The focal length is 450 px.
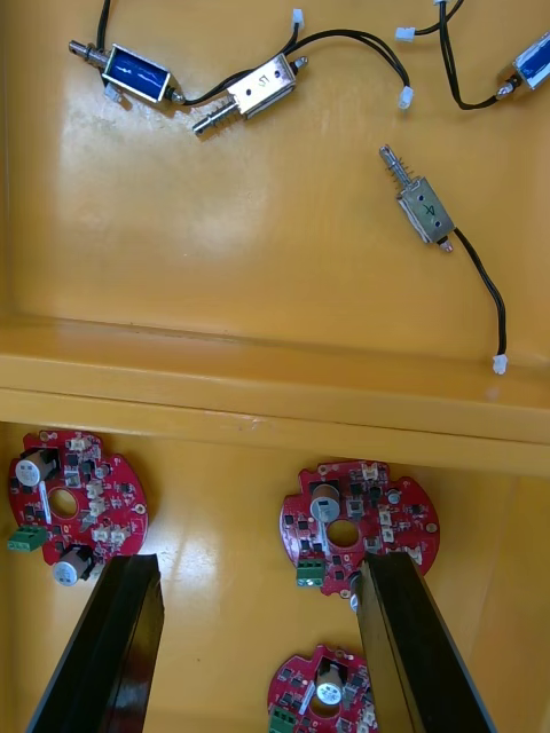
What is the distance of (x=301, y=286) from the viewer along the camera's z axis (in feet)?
0.790

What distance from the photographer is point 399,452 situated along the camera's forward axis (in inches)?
7.52

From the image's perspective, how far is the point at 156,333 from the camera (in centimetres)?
24.2

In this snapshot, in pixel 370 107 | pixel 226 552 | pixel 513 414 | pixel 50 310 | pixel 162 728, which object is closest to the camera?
pixel 513 414

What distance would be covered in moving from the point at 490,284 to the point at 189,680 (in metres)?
0.315

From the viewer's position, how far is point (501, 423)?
18.7cm

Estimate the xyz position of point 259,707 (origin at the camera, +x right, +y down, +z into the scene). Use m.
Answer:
(-0.003, 0.240, 0.304)

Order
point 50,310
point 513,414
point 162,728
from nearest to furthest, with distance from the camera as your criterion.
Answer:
point 513,414 → point 50,310 → point 162,728

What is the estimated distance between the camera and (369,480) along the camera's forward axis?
0.820 ft

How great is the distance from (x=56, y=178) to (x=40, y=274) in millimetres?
51

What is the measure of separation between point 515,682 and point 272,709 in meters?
0.153

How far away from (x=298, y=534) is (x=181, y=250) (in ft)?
0.583

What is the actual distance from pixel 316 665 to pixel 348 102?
13.00 inches

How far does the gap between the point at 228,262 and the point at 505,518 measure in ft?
0.722

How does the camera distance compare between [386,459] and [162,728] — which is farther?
[162,728]

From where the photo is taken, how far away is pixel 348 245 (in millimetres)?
235

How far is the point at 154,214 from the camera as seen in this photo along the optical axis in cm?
23.5

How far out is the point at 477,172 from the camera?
0.225m

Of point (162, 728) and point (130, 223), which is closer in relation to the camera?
point (130, 223)

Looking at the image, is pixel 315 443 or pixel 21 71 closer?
pixel 315 443

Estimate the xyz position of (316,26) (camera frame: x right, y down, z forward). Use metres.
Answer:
(0.025, -0.157, 0.212)

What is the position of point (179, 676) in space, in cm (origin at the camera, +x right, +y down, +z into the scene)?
(-5.7, 21.7, 30.0)

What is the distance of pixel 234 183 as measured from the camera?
0.230 meters
